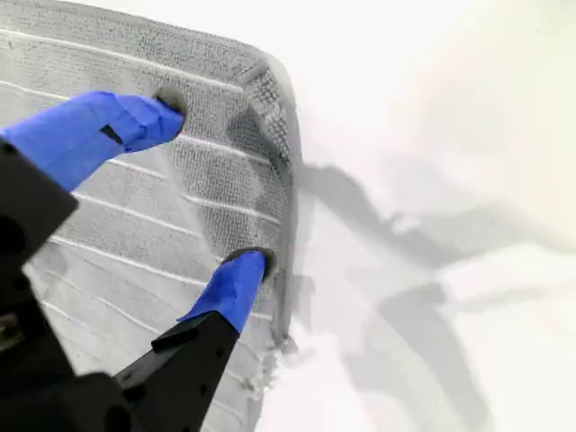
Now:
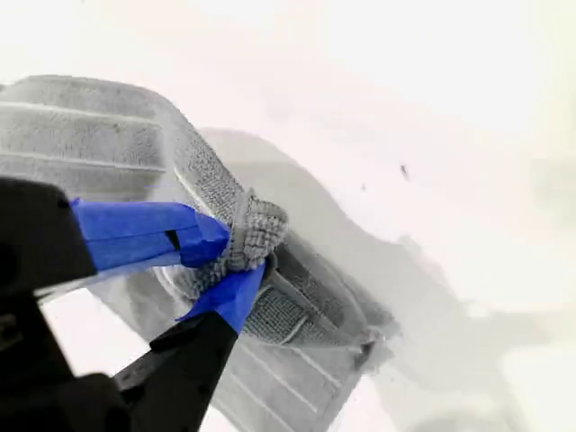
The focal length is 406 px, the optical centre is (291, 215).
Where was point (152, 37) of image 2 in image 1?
out of view
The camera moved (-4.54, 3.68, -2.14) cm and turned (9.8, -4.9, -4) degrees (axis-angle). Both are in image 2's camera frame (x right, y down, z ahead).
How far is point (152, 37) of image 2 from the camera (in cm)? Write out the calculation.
Same point in image 1: out of view, so can't triangulate
Depth by eye ~ 26.1 cm
